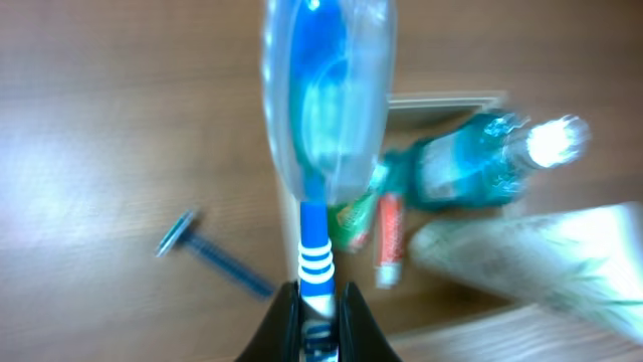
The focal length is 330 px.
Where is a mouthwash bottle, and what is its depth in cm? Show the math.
Pixel: (474, 165)
Opposite edges: (494, 112), (500, 204)
Size in the image = √((500 − 494)² + (204 − 112)²) = 92 px
Real size ≈ 7.3 cm
Depth = focal length × real size ÷ size in the image = 330 × 7.3 ÷ 92 = 26.2 cm
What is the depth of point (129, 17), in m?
0.309
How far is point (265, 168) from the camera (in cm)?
32.5
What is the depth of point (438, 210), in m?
0.352
